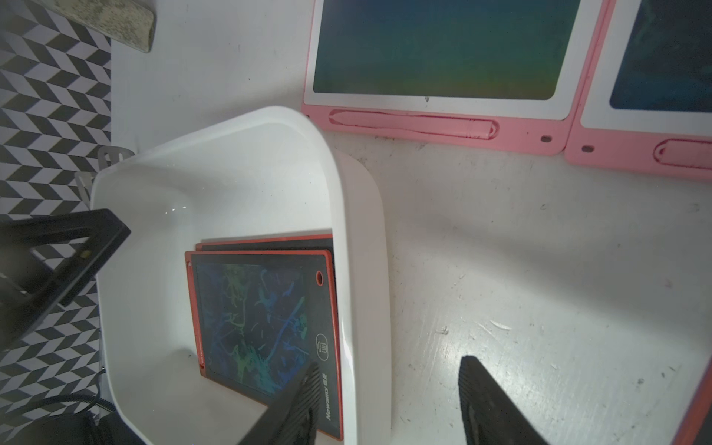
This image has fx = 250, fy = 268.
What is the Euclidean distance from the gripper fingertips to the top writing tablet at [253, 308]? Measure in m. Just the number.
0.17
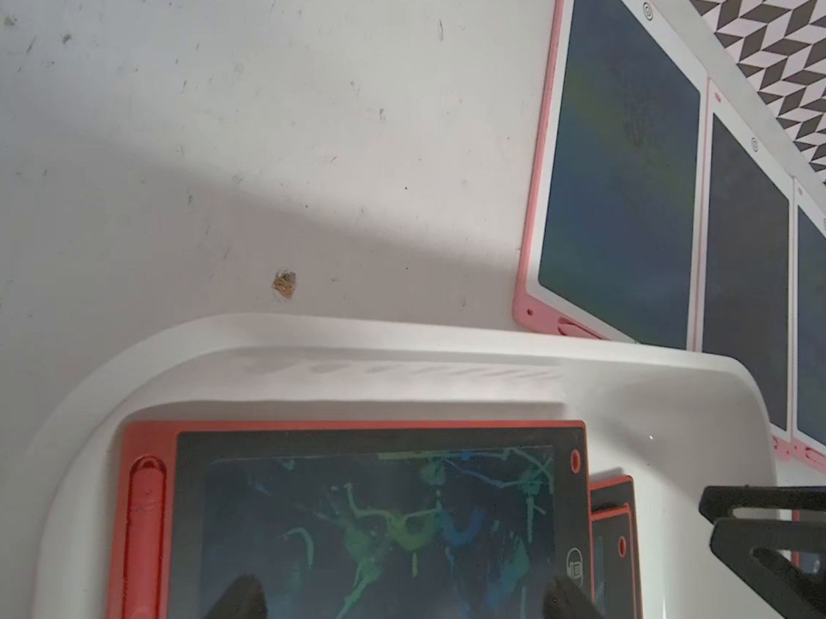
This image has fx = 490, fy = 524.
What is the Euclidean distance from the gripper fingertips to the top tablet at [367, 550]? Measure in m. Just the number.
0.10
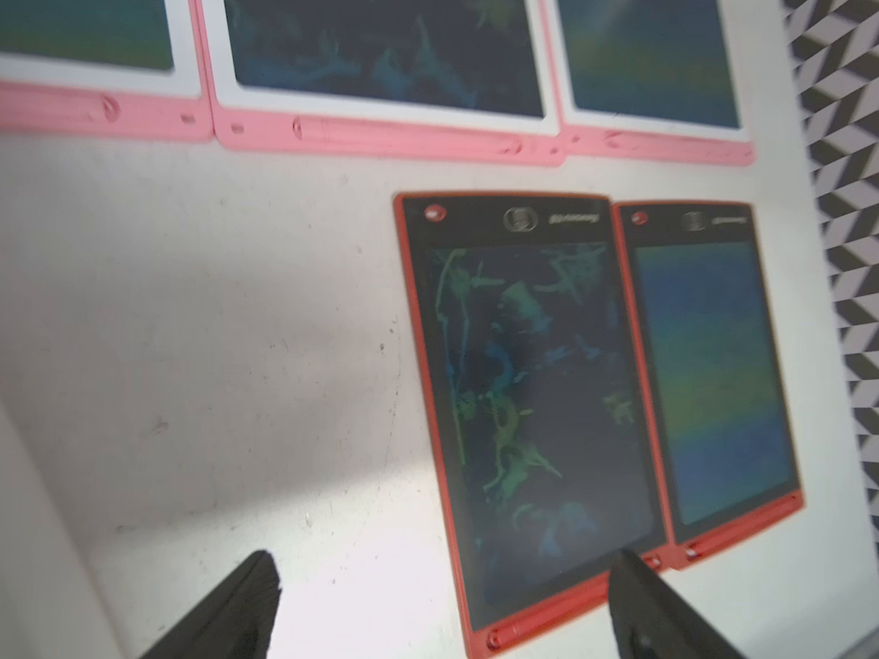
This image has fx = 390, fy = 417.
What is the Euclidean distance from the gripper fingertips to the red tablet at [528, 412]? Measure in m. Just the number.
0.14
